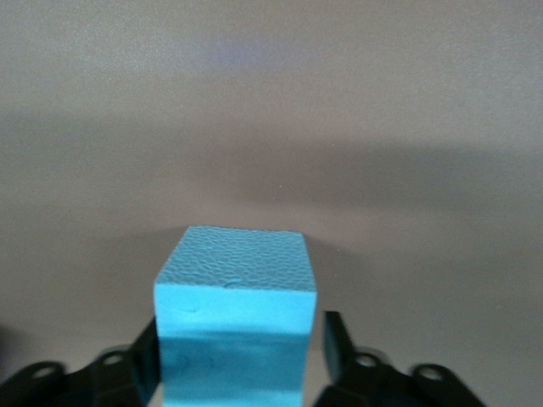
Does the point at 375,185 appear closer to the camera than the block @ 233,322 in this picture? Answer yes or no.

No

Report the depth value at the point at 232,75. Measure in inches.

About 5.9 in from the camera.

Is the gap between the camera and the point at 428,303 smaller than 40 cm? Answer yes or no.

Yes

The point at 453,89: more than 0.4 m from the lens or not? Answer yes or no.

No

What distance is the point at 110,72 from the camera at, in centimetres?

The depth is 15.0 cm.

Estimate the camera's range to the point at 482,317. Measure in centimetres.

It's roughly 19.2 cm from the lens.

